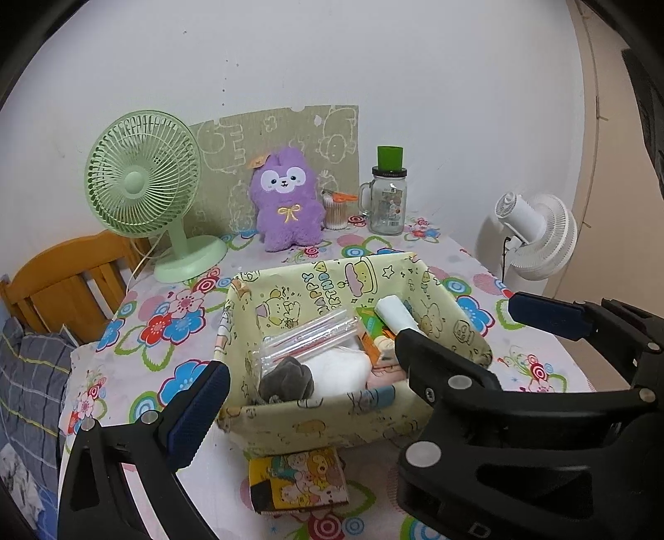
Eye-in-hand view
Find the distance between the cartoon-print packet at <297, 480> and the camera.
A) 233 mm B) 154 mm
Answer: B
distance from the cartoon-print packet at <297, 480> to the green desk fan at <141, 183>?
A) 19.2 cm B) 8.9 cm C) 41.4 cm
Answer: C
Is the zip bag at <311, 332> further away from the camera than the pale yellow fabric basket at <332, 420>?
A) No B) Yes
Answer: B
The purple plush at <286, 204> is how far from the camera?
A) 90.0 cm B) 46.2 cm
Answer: B
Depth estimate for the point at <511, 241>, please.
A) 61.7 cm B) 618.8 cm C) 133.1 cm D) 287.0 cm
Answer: A
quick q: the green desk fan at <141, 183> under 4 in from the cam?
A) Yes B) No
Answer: B
